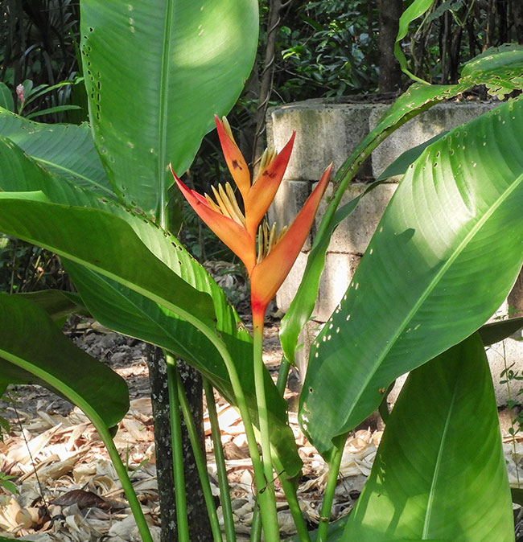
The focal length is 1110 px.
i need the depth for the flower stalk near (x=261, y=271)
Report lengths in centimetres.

98.2

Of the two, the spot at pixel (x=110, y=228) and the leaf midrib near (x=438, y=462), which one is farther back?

leaf midrib near (x=438, y=462)

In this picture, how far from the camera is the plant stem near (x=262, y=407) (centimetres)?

102.1

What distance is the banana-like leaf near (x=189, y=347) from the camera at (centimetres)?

109.5

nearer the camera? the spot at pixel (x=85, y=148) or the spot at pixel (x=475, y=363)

spot at pixel (x=475, y=363)

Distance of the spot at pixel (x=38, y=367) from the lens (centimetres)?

114.2

